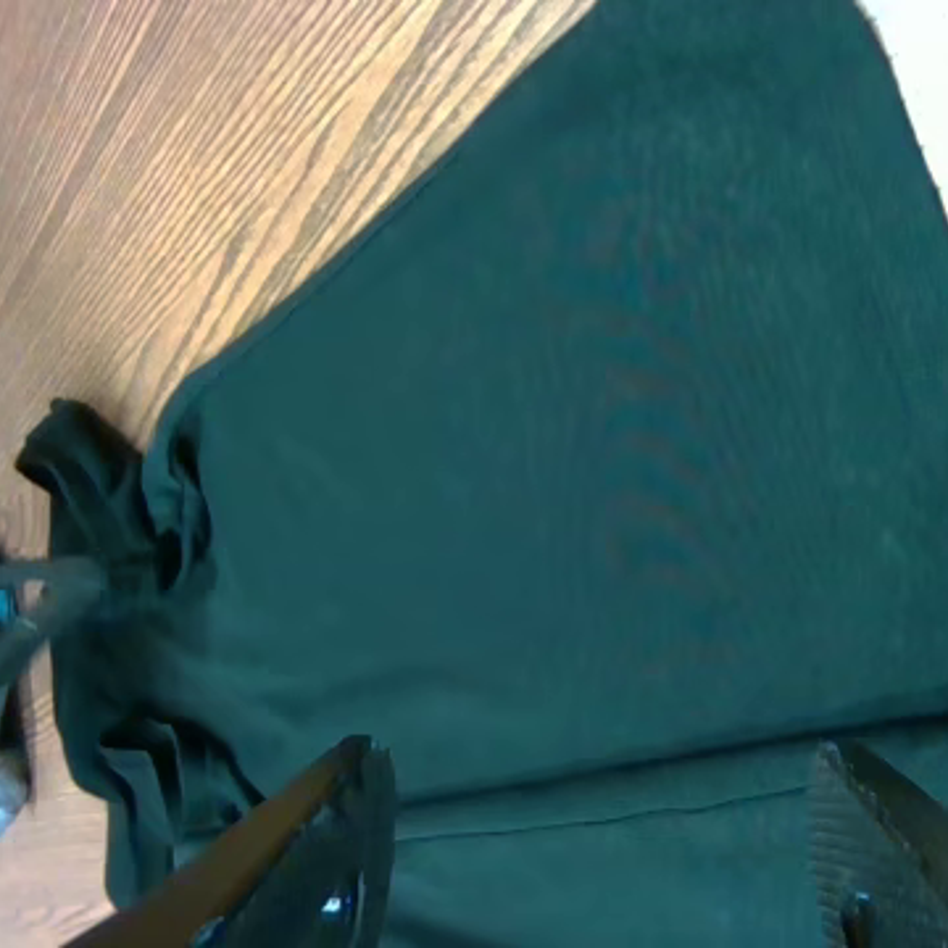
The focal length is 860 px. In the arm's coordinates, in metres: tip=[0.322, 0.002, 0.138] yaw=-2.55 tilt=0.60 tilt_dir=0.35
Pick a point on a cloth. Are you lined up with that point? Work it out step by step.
Cloth: pixel (585, 512)
Spot straight below the gripper: (928, 470)
Offset right in the picture ≈ -0.105 m
Offset up in the picture ≈ -0.033 m
Picture right, in the arm's axes = (cos(yaw), sin(yaw)) = (cos(-2.55), sin(-2.55)) = (-0.830, -0.558)
Picture up, in the arm's axes = (-sin(yaw), cos(yaw)) = (0.558, -0.830)
Move = offset right × picture right + offset up × picture up = -0.105 × (-0.830, -0.558) + (-0.033) × (0.558, -0.830) = (0.069, 0.086) m
Target = tip + move = (0.322, 0.002) + (0.069, 0.086) = (0.391, 0.088) m
Length of the move = √(0.069² + 0.086²) = 0.110 m
Lined up (within 0.02 m)? 0.110 ≥ 0.02, so no
